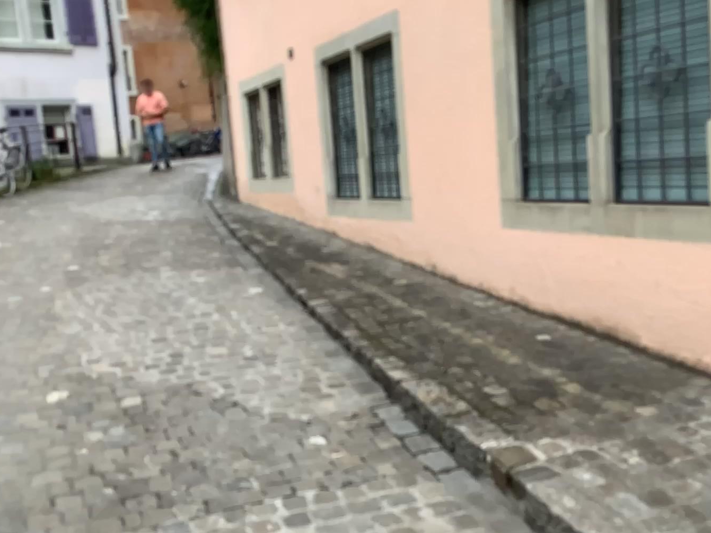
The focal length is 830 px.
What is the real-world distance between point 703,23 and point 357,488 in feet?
7.21

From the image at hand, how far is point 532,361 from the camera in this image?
366 cm

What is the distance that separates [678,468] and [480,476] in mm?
627

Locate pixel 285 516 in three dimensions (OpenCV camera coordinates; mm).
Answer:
(-222, 789, 2630)

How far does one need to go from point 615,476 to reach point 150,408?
1883 millimetres

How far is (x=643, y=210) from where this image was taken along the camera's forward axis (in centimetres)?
367

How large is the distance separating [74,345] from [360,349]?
1527 mm

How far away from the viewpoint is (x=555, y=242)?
166 inches

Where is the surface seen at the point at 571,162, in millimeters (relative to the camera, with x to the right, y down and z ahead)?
(1062, -511, 4126)

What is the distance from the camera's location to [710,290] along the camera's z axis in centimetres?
335

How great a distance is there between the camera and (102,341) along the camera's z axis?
4.38 m

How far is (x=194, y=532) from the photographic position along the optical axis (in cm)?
254

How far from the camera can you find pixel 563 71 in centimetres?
413

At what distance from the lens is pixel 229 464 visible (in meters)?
2.98

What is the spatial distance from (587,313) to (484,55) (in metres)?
1.55

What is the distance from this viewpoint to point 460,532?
2.53 m

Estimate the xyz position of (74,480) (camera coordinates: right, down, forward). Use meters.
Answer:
(-0.98, 0.75, 2.87)

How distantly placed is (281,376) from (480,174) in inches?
69.6
